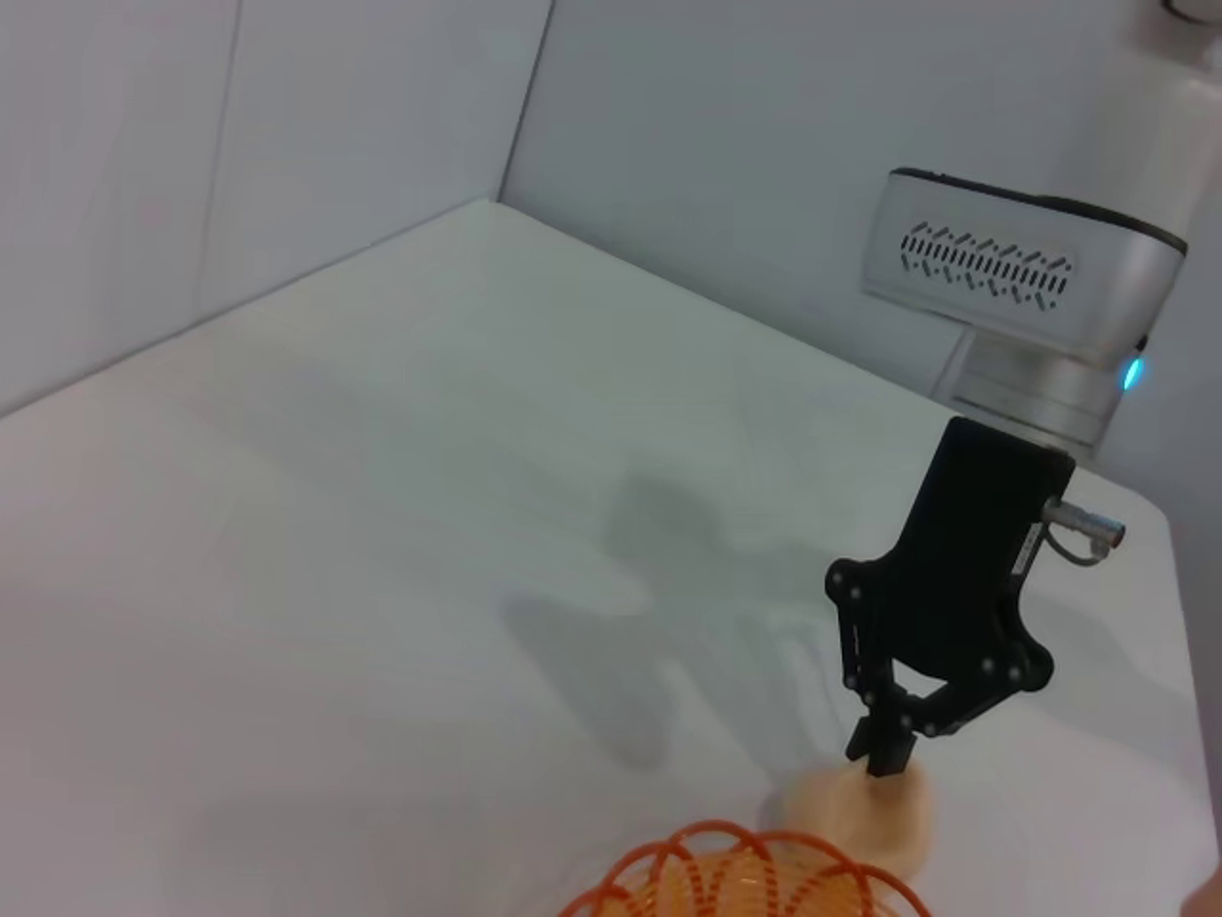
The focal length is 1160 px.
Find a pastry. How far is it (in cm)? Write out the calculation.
Position in the image: (860, 812)
Edge pixels: (801, 776), (931, 831)
Span in the image = √((931 − 801)² + (831 − 776)²) = 141 px
Real span ≈ 5.5 cm
Distance = focal length × real span / span in the image = 1160 × 5.5 / 141 = 45.2 cm
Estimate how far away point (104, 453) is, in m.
0.532
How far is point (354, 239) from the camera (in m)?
0.763
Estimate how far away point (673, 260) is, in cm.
93.0
